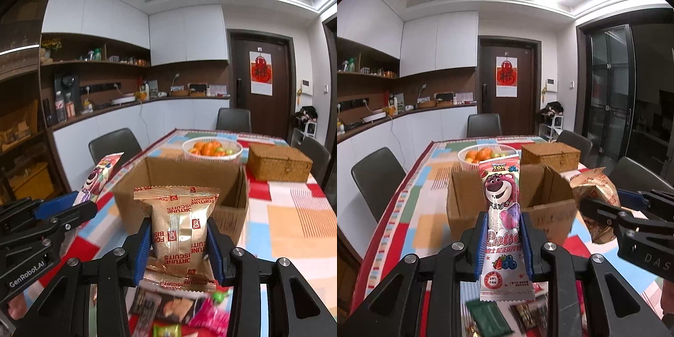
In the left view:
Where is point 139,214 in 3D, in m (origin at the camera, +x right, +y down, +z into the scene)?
(-0.052, 0.081, 0.273)

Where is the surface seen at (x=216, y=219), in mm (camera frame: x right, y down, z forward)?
(69, 73, 215)

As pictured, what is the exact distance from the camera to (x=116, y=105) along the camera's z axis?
141.6 centimetres

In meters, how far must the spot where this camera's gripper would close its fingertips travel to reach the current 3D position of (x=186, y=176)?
0.249

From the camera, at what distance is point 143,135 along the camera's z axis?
1754 mm

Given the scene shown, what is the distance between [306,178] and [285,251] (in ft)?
1.242

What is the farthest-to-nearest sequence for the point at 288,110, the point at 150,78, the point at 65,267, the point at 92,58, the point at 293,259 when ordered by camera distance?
the point at 150,78 > the point at 288,110 > the point at 92,58 > the point at 293,259 > the point at 65,267

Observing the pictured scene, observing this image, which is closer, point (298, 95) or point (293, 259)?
point (293, 259)

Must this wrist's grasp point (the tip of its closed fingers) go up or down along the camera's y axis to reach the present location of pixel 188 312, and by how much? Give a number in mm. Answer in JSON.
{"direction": "down", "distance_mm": 181}

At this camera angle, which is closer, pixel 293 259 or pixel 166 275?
pixel 166 275

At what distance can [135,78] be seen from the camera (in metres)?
2.093

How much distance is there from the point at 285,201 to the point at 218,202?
0.781ft

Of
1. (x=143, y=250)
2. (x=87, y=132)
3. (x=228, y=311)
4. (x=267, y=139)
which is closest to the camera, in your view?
(x=143, y=250)

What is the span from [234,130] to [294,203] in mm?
1337

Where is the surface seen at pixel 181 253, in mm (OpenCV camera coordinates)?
(8, 56, 96)

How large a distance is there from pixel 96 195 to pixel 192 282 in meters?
0.117

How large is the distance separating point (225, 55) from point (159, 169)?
186.7 cm

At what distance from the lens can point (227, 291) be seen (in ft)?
0.664

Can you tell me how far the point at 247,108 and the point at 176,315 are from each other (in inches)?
98.30

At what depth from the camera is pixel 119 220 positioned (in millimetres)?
408

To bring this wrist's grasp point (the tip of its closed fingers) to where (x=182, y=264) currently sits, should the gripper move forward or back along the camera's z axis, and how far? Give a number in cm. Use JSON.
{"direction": "back", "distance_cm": 3.1}

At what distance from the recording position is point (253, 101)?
6.484 feet

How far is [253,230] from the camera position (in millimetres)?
325

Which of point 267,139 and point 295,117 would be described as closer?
point 267,139

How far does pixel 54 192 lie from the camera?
0.976m

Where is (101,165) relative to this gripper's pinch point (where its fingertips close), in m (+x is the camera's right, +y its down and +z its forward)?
(-0.081, -0.049, 0.036)

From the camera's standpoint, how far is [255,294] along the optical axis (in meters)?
0.041
